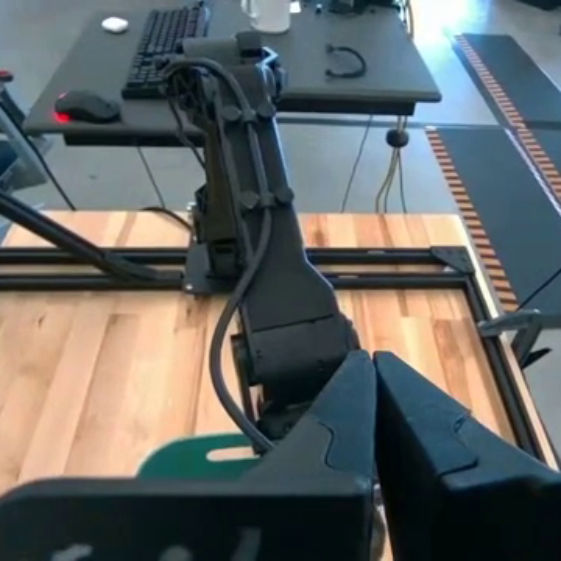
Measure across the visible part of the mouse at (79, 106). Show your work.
Actual size: about 11.7 cm
Endpoints: (55, 106), (119, 106)
Size in the image = 119 - 55 = 64 px
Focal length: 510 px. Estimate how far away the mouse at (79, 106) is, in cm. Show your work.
Distance from the camera = focal length * actual size / size in the image = 510 * 11.7 / 64 = 93.2 cm
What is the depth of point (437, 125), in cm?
303.5
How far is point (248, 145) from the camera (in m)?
0.348
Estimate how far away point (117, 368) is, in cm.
65.1
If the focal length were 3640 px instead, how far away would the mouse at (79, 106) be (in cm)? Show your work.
Distance from the camera = focal length * actual size / size in the image = 3640 * 11.7 / 64 = 665.4 cm
